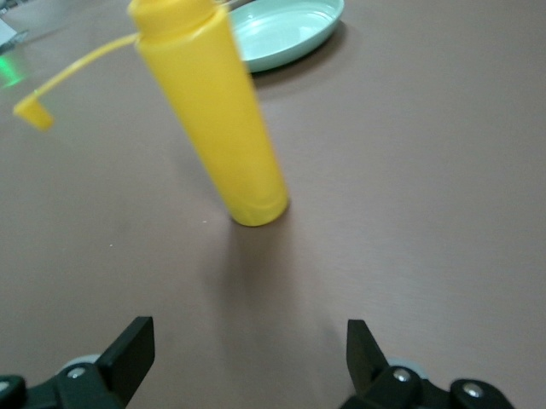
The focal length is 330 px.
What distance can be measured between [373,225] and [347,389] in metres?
0.10

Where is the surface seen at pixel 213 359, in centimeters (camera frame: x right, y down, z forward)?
(-3.4, 8.4, 18.0)

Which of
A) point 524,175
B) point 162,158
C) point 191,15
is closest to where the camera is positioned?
point 191,15

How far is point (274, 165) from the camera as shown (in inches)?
8.25

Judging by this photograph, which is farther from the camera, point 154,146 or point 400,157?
point 154,146

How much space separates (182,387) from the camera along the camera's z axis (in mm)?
175

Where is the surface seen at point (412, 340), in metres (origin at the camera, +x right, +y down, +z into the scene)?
(0.066, 0.065, 0.158)

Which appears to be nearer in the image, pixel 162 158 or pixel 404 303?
pixel 404 303

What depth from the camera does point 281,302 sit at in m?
0.19

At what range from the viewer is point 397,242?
19.6cm

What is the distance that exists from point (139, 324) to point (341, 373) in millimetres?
96

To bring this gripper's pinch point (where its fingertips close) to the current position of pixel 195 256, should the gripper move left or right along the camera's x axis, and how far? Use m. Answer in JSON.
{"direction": "left", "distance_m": 0.045}

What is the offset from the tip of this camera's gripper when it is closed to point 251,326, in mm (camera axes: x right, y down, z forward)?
(-3, 9, 22)

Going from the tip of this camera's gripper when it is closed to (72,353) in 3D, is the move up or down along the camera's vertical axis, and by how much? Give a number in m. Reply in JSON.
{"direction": "down", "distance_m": 0.034}

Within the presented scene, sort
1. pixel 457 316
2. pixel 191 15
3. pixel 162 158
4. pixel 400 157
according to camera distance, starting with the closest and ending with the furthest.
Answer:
1. pixel 191 15
2. pixel 457 316
3. pixel 400 157
4. pixel 162 158

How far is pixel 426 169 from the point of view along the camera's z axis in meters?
0.23

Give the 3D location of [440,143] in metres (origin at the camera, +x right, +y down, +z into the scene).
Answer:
(0.120, -0.045, 0.238)

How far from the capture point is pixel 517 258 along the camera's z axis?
0.560ft

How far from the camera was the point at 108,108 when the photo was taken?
0.45 m

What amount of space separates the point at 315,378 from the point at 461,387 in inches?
3.09

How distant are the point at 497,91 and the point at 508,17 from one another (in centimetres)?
12.9

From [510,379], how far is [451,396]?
0.07 m

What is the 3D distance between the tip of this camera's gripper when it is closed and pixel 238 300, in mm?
38

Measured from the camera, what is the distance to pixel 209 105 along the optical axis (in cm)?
15.6

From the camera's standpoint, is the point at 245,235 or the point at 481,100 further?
the point at 481,100

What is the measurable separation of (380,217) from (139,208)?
0.20 meters

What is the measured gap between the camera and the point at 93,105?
0.47 meters
